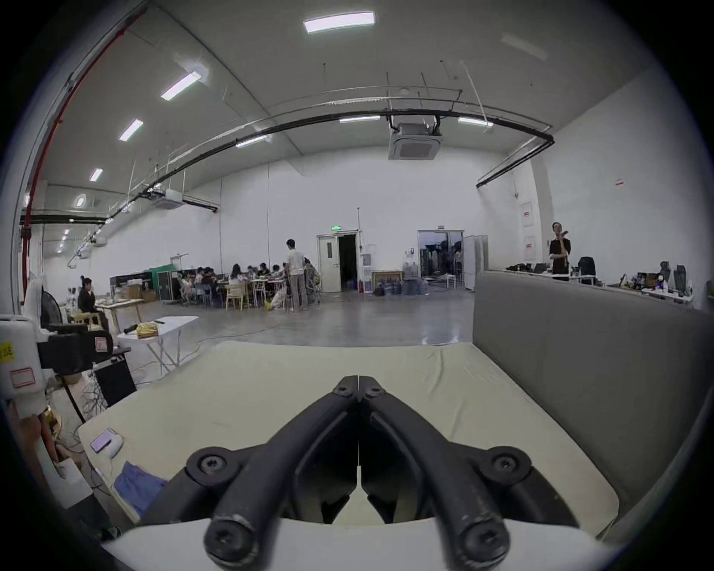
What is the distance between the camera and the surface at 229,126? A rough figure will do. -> About 3.9 metres.
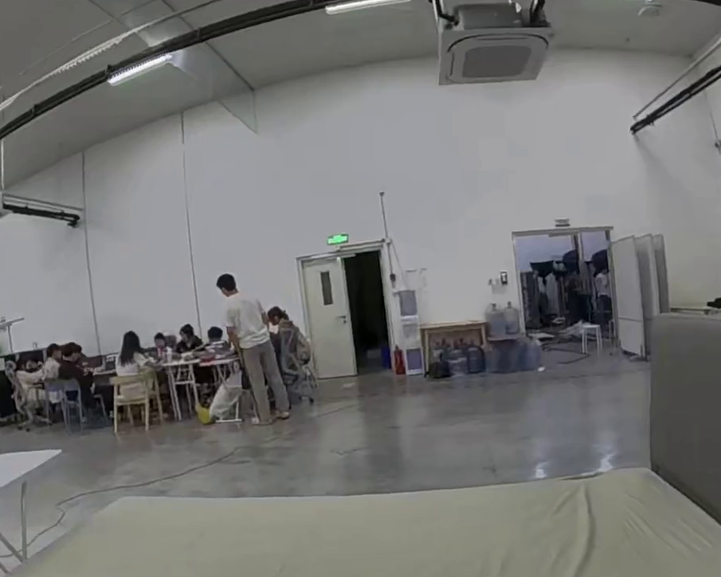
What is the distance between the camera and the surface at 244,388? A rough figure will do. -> About 4.9 metres.
